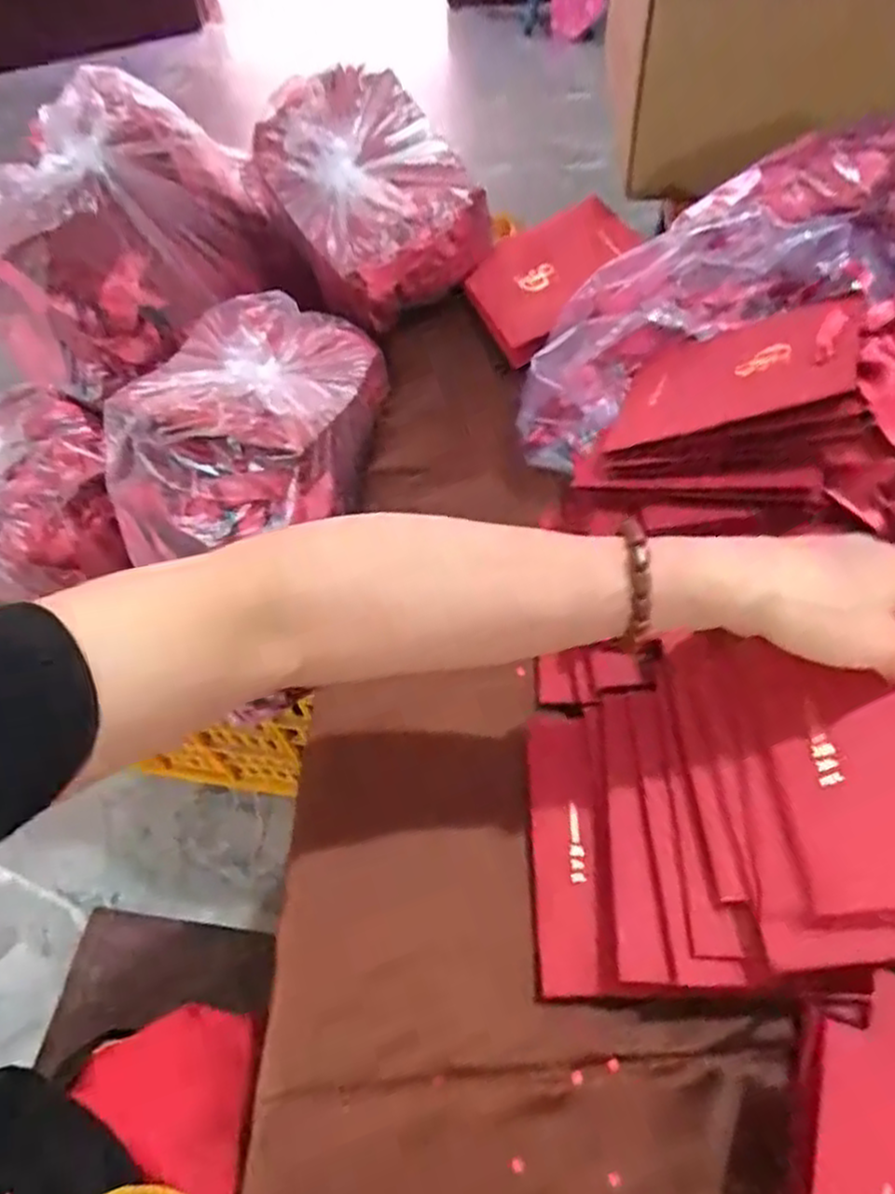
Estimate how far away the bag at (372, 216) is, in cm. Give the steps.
Endpoints: (297, 78), (434, 302)
Physical size ≈ 21.8 cm
Size in pixels = √((434 − 297)² + (302 − 78)²) = 263 px
Focal length ≈ 740 px
Distance = focal length × physical size / size in pixels = 740 × 21.8 / 263 = 61.3 cm
